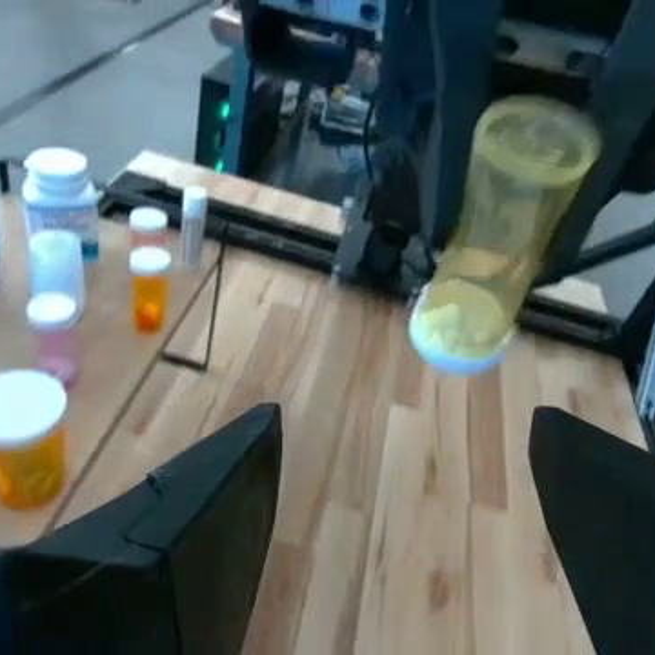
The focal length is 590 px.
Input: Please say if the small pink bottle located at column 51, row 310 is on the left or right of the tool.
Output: left
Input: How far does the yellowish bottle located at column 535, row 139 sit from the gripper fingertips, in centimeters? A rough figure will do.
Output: 7
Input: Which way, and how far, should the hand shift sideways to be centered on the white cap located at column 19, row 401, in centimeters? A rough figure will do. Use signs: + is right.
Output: -18
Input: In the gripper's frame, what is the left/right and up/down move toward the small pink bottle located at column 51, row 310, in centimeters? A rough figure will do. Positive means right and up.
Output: -20, -5
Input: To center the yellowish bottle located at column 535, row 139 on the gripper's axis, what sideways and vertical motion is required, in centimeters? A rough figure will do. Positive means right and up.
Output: 3, 5
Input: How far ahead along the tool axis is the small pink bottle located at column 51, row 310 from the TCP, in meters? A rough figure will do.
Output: 0.24
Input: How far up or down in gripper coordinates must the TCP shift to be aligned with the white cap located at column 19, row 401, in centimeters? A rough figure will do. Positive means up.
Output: -8
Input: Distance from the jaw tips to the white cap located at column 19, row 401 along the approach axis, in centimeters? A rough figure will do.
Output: 17
